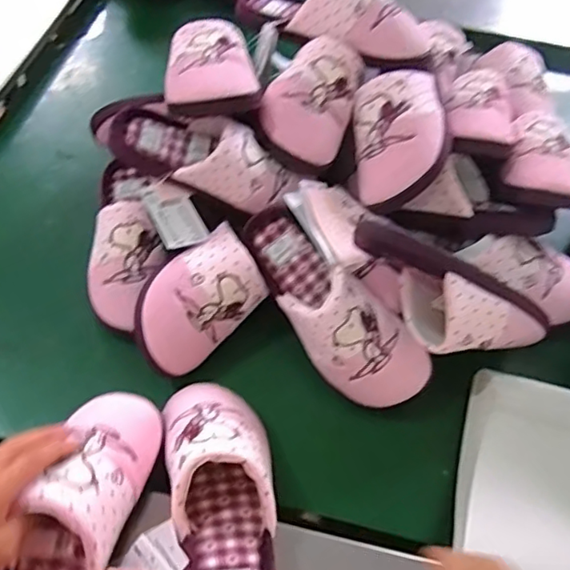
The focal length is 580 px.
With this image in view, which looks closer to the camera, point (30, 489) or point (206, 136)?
point (30, 489)

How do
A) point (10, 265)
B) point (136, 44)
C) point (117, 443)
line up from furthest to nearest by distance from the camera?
1. point (136, 44)
2. point (10, 265)
3. point (117, 443)

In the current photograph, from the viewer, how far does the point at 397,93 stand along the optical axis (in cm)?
62.0

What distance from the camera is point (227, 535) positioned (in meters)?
0.469

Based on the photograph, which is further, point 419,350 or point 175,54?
point 175,54

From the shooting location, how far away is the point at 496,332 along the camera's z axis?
563 millimetres

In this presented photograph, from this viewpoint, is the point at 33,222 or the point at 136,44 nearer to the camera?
the point at 33,222

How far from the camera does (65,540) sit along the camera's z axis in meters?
0.458

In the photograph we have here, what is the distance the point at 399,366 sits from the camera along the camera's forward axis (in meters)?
0.566

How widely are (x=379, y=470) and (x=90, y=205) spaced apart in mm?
481

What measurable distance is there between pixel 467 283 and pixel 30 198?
0.555 m

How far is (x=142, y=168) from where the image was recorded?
649 mm

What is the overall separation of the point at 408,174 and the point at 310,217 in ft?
0.367

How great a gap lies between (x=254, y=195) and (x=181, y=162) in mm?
93

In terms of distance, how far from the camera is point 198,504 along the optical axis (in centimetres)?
49.1

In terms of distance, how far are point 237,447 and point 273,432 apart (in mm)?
123

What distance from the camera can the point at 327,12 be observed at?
64.6 centimetres

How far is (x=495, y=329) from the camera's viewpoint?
0.559 meters

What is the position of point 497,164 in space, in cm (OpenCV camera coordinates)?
(24.2, -13.7, 68.3)

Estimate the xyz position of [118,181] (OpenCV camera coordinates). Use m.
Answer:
(-0.213, -0.132, 0.734)

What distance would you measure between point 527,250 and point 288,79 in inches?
12.68

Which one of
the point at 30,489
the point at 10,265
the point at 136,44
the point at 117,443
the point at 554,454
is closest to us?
the point at 30,489

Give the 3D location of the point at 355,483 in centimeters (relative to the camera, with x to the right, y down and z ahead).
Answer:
(7.0, 19.5, 56.5)
